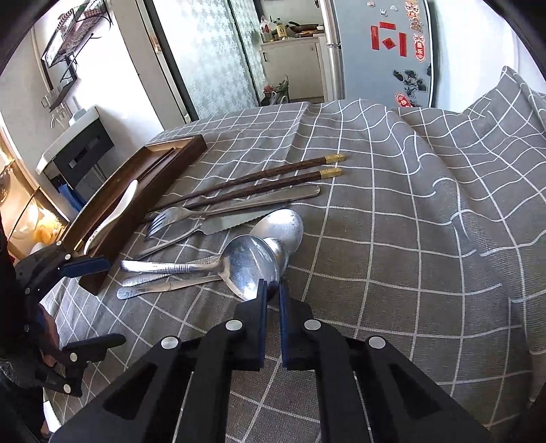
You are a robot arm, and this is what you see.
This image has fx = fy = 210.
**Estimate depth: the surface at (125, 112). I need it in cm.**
61.6

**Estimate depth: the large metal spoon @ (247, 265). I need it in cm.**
13.3

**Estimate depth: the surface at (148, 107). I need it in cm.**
59.5

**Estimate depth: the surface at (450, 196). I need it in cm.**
11.1

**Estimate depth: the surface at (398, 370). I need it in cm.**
4.9

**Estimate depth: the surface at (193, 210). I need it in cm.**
21.6

